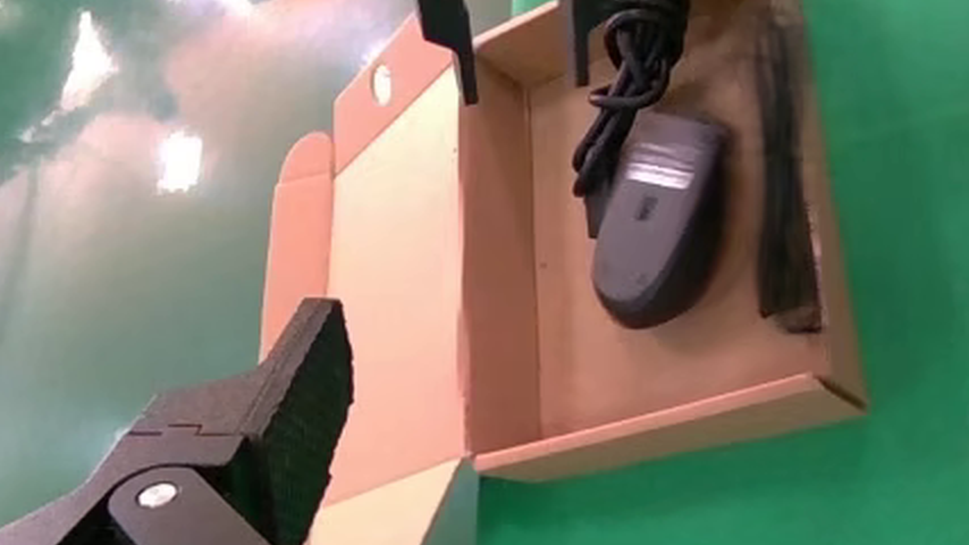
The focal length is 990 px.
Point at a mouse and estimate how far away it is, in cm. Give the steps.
Pixel: (661, 235)
Endpoints: (641, 328), (683, 117)
Size in the image = √((683 - 641)² + (328 - 117)²) = 215 px
Physical size ≈ 10.1 cm
Distance from the camera = focal length · physical size / size in the image = 990 · 10.1 / 215 = 46.5 cm
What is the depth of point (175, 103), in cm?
212.2
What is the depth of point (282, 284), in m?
0.633
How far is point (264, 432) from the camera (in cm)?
12.1
